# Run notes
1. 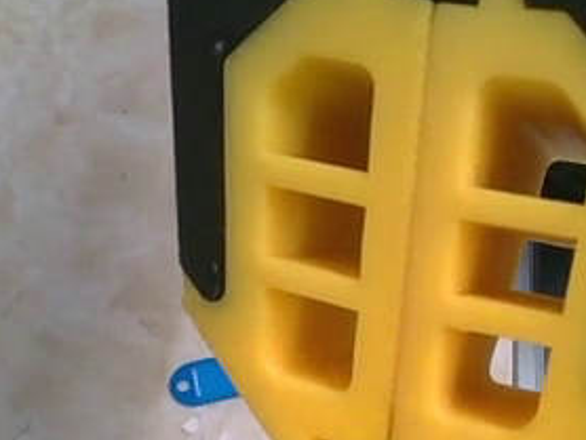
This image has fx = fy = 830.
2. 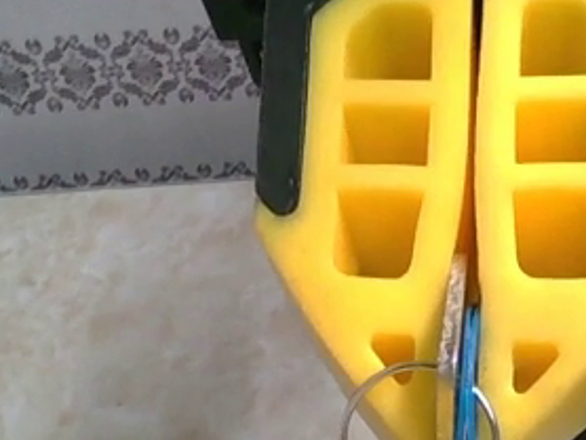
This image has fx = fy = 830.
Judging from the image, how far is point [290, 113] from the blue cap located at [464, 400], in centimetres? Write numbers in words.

Four centimetres

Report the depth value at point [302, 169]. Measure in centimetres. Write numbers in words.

Ten centimetres

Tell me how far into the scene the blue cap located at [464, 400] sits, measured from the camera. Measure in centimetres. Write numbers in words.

Nine centimetres

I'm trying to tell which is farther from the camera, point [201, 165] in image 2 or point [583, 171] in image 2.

Point [201, 165] in image 2

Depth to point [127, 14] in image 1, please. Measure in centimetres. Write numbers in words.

Fifty-four centimetres

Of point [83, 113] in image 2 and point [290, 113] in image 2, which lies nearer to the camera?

Point [290, 113] in image 2

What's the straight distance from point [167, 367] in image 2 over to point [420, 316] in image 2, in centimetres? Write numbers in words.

Forty-seven centimetres

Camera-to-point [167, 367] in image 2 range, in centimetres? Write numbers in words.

Fifty-five centimetres

